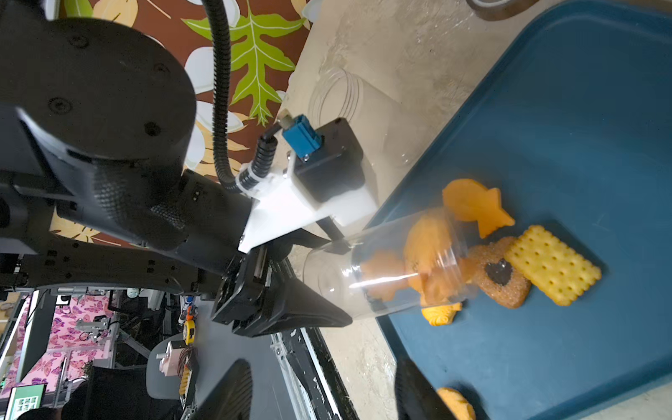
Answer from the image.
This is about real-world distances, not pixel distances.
line length point (525, 210) to point (506, 44) = 15cm
measured depth of point (306, 395) = 40cm
the ridged rectangle at pixel (553, 265) z distance from camera = 21cm
